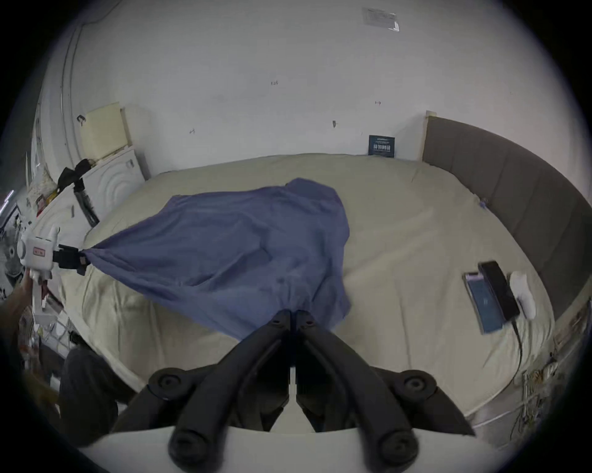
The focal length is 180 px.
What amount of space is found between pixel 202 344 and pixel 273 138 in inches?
43.56

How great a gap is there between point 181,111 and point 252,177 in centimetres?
92.5

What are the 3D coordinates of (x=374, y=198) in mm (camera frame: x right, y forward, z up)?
(232, 477, 113)

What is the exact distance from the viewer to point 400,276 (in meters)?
0.276

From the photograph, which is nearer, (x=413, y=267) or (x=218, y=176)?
(x=413, y=267)

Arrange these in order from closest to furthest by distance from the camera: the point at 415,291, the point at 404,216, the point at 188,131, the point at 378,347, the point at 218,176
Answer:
the point at 378,347 → the point at 415,291 → the point at 404,216 → the point at 218,176 → the point at 188,131

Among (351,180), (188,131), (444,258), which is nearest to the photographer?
(444,258)

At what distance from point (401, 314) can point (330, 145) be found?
102.7 cm

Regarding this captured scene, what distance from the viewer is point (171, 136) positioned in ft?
3.229

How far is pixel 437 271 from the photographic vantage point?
268mm

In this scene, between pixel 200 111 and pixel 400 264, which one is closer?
pixel 400 264

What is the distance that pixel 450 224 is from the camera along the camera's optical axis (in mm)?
353

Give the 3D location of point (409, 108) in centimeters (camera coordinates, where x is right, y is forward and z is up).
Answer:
(69.8, 73.5, 78.8)

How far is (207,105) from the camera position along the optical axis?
852 mm

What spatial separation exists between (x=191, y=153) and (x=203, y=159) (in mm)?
121

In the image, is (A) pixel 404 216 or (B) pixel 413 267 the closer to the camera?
(B) pixel 413 267

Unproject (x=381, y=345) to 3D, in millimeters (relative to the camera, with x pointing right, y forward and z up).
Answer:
(119, 196, -151)

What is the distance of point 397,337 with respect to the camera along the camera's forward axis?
0.199m

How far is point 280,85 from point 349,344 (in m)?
1.189

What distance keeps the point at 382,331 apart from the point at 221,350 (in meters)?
0.229

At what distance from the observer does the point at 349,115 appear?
2.781ft

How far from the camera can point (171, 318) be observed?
22.5 centimetres

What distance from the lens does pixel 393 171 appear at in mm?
664
